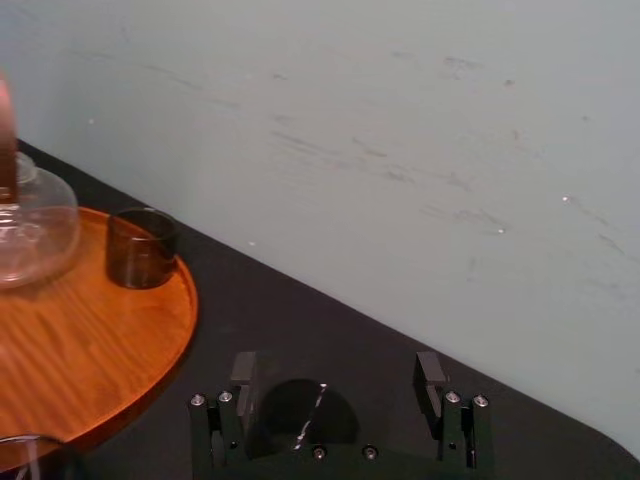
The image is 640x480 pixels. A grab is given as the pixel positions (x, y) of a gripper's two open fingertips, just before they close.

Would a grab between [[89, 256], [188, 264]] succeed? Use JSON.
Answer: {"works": true}

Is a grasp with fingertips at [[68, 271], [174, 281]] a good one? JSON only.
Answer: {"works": false, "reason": "misses"}

